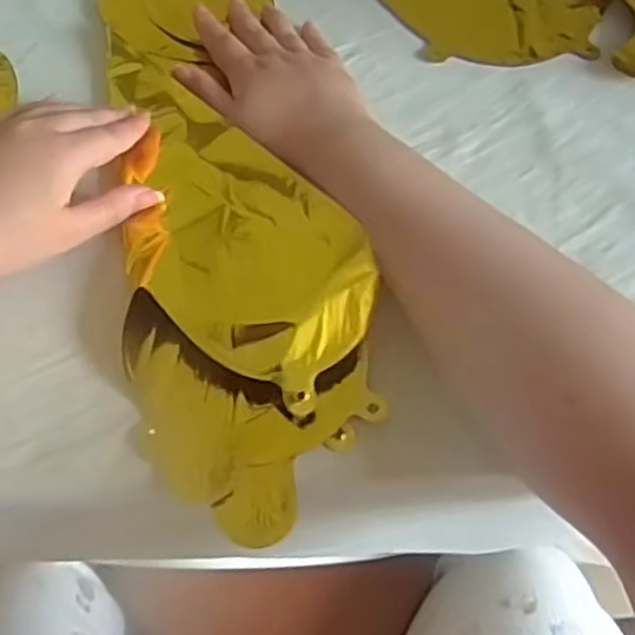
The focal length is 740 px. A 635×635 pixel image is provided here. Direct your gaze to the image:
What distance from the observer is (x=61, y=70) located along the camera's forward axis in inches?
18.69

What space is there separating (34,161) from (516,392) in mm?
263

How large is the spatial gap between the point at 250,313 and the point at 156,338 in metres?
0.05

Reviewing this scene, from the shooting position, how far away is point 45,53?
1.573ft

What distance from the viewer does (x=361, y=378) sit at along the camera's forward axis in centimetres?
39.5

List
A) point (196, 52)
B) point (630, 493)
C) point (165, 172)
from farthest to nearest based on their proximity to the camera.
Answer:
point (196, 52), point (165, 172), point (630, 493)

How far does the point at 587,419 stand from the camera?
13.15 inches

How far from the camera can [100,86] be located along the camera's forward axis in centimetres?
46.9

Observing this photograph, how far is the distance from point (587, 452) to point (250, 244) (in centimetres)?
18.7

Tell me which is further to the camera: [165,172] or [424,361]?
[165,172]

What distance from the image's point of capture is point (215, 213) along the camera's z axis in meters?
0.41

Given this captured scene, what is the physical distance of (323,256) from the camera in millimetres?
392

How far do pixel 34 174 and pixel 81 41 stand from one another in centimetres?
16.9

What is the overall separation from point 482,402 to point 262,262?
12.9 cm

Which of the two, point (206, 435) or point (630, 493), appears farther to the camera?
point (206, 435)

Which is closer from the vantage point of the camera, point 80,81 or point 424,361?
point 424,361

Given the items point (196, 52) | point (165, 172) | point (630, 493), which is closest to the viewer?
point (630, 493)

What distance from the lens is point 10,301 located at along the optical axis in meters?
0.39

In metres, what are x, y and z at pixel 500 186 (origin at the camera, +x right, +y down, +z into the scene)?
(0.111, -0.083, 0.468)

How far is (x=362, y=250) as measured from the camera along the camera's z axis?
0.39m

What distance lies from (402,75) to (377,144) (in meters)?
0.12

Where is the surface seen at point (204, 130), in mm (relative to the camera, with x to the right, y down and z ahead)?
(-71, -117, 442)

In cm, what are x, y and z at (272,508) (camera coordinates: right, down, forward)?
(-2.3, 8.8, 36.6)
